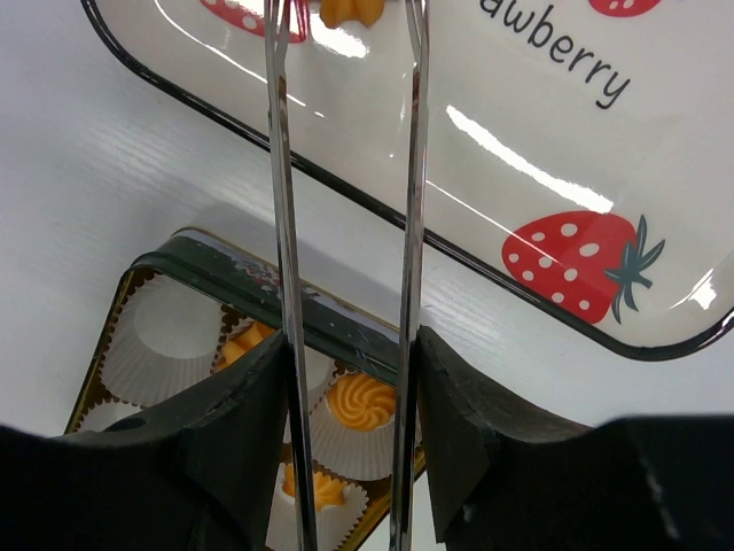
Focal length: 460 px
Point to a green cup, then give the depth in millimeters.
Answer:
I can't answer that: there isn't a green cup in the photo.
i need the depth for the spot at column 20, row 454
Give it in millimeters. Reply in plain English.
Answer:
About 37 millimetres from the camera.
